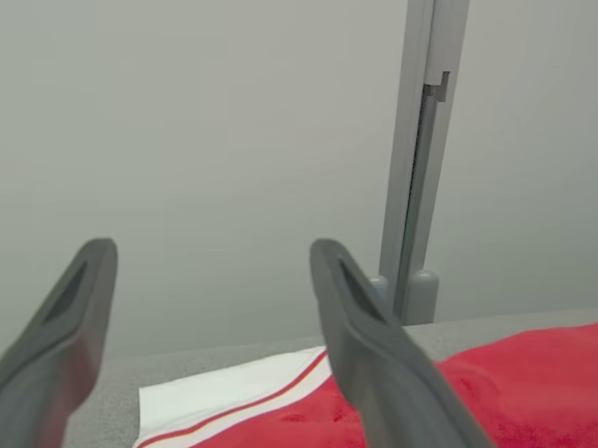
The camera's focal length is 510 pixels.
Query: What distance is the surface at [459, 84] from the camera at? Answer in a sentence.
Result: Measured from the camera, the surface at [459, 84] is 592 millimetres away.
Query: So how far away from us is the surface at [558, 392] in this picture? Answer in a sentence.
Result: Seen from the camera, the surface at [558, 392] lies at a depth of 302 millimetres.
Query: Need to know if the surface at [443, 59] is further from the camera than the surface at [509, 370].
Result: yes
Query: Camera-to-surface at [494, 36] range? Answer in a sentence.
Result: The distance between the lens and the surface at [494, 36] is 576 millimetres.
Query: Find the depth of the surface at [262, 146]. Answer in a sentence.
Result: The distance from the camera to the surface at [262, 146] is 567 millimetres.
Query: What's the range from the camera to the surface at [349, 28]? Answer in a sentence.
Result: The surface at [349, 28] lies at roughly 534 millimetres from the camera.
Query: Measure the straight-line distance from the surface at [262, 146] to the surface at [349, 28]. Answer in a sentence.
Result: Measured point to point, the surface at [262, 146] and the surface at [349, 28] are 152 millimetres apart.
